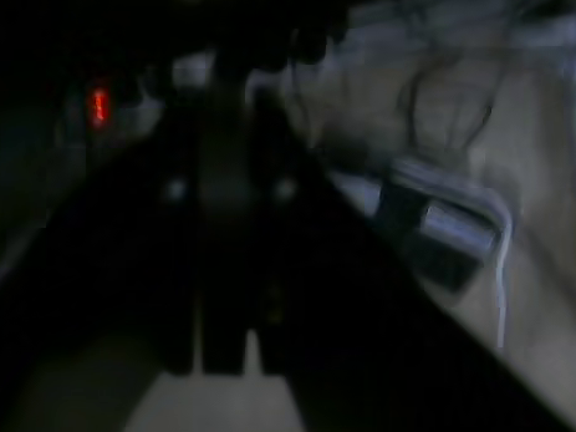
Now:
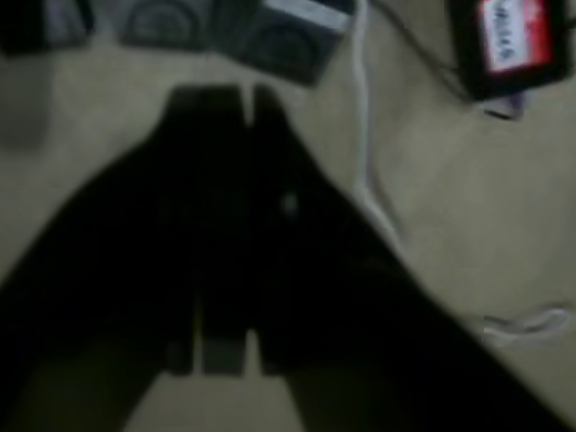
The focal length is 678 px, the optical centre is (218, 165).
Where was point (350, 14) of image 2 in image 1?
[496, 233]
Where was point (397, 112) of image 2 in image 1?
[535, 332]
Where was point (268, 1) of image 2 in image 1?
[425, 217]
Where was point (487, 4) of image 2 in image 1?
out of view
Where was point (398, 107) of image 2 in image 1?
[536, 327]
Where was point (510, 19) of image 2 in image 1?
out of view
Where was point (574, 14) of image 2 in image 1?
out of view
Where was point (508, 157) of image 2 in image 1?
out of view
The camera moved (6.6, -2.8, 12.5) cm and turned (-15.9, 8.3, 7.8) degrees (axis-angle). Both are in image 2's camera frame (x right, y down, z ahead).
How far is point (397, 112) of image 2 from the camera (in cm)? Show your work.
Same point in image 1: (535, 332)
Lens distortion: small
With the camera's turn undone = (535, 332) rotated by (15.9, -8.3, -7.8) degrees = (423, 102)
Parallax in x = 423 − 397 = 26 px
Pixels from centre = 423 − 218 = 205 px
Depth = (focal length × move right − pixels from centre × move ahead) / parallax = (678 × 6.6 − 205 × 12.5) / 26 = (4474.8 − 2562.5) / 26 = 1912.3 / 26 = 73.5 cm
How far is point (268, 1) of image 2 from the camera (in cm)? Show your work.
Same point in image 1: (425, 217)
Lens distortion: small
With the camera's turn undone = (425, 217) rotated by (15.9, -8.3, -7.8) degrees = (317, 7)
Parallax in x = 317 − 268 = 49 px
Pixels from centre = 317 − 218 = 99 px
Depth = (focal length × move right − pixels from centre × move ahead) / parallax = (678 × 6.6 − 99 × 12.5) / 49 = (4474.8 − 1237.5) / 49 = 3237.3 / 49 = 66.1 cm
